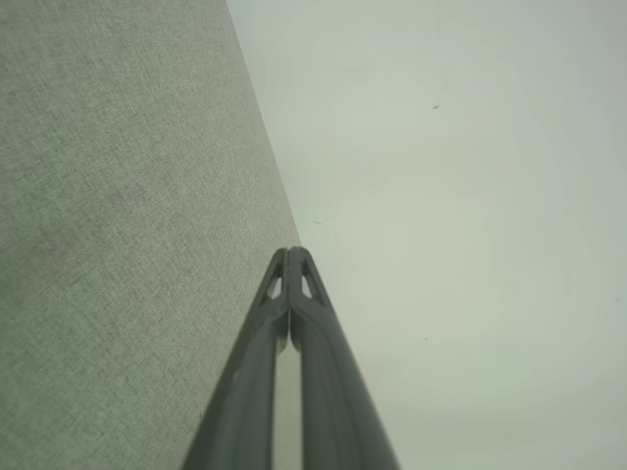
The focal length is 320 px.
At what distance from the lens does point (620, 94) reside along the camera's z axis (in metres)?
0.45

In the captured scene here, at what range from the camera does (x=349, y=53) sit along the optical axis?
459 millimetres

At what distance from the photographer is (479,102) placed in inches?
18.37

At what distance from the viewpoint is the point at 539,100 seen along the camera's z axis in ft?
1.51

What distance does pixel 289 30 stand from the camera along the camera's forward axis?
464 mm

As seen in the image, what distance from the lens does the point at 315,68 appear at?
0.46 metres

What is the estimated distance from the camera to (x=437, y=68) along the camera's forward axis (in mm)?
456

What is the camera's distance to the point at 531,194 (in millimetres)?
508
